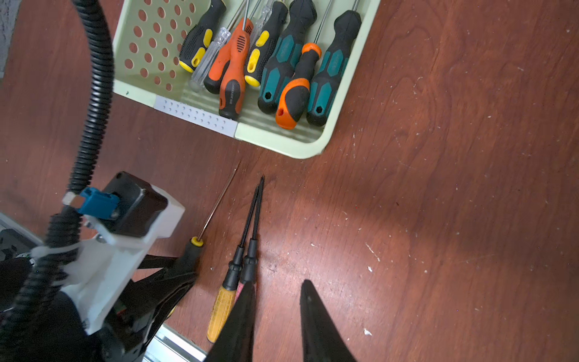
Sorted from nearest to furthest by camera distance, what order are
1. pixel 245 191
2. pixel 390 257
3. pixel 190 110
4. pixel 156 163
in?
pixel 190 110 < pixel 390 257 < pixel 245 191 < pixel 156 163

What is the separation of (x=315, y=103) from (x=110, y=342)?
24.0 cm

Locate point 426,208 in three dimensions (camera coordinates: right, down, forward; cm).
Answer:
(13.2, 2.5, 18.6)

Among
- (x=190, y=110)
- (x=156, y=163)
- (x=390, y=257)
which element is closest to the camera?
(x=190, y=110)

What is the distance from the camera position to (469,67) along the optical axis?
0.183m

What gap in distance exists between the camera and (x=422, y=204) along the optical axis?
0.615 feet

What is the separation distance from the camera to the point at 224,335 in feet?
0.210

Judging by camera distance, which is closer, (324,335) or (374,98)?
(324,335)

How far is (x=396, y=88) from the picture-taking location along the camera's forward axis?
197 millimetres

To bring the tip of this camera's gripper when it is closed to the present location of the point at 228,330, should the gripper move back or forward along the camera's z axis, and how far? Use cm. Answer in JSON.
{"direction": "back", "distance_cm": 2.9}

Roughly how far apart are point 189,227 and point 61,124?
10.78 inches

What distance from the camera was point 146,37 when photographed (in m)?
0.194

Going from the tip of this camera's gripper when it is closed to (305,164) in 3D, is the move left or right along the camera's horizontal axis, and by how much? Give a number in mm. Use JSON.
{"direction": "right", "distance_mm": 24}

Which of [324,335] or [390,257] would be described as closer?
[324,335]

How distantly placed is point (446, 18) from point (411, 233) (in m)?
0.190

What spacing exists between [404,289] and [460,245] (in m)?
0.061

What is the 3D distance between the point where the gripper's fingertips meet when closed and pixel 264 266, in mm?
133

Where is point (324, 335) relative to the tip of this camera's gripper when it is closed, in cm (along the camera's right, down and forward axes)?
(1.3, -0.5, -3.1)

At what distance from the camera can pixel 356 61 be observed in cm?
13.1

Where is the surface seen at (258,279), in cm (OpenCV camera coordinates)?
(-2.6, 10.2, 22.2)

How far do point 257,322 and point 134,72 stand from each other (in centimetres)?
26.6

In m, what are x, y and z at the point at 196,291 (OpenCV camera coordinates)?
(-0.103, 0.125, 0.241)

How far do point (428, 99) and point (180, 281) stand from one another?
0.303 metres

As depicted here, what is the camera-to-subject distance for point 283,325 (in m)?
0.213

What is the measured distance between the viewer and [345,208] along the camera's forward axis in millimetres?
203

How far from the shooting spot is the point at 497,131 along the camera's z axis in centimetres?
17.6

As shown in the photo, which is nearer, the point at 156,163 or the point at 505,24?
the point at 505,24
